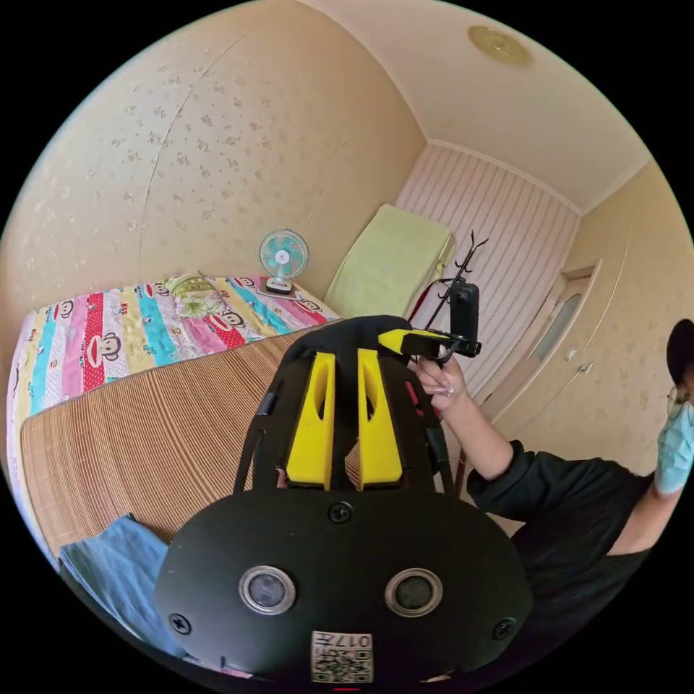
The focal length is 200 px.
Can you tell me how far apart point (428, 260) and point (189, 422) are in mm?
2399

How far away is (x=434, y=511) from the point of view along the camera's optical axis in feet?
0.151

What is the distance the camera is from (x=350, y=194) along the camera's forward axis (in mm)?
1791

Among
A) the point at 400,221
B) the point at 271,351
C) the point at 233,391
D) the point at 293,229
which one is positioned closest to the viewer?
the point at 233,391

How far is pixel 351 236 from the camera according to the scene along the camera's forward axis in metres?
2.270

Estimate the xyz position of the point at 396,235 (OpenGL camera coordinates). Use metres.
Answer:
(0.542, 1.398, -2.147)

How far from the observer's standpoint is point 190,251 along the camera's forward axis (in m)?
1.038

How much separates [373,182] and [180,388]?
2634mm

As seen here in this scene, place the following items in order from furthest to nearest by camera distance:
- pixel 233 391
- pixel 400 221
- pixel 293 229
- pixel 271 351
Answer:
pixel 400 221, pixel 293 229, pixel 271 351, pixel 233 391

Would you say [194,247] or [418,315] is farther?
[418,315]

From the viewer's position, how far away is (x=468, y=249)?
210.6 cm

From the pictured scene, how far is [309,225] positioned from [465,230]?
1907 mm

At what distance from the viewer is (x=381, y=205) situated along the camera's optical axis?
2.248 metres

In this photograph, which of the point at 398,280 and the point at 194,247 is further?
the point at 398,280

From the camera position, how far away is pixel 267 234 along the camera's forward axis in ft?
4.750

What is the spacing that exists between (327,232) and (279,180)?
827mm

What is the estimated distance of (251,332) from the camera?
3.341 ft

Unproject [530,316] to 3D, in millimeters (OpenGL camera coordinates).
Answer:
(2224, 461, -1918)

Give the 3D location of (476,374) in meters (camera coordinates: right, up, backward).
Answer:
(1.724, -0.280, -2.474)

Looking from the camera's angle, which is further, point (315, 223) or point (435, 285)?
point (435, 285)

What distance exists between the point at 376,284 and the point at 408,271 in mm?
412

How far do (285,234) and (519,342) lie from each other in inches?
111.56

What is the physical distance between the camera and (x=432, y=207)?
2.186 meters
